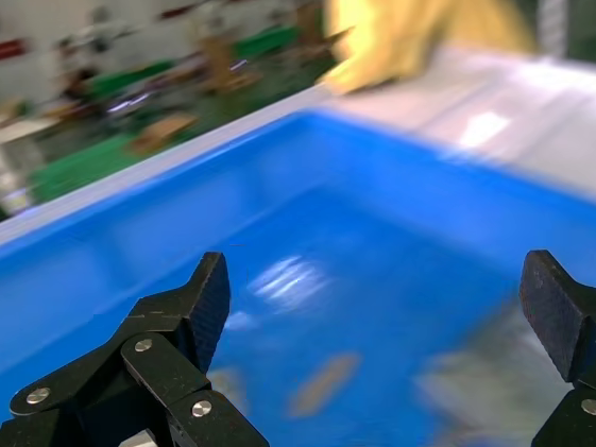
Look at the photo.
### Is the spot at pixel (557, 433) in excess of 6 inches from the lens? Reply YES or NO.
NO.

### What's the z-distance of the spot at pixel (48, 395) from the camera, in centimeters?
9.7

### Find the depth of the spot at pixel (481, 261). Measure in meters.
0.348

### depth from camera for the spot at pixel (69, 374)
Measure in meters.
0.102

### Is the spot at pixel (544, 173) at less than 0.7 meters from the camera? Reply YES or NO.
YES.

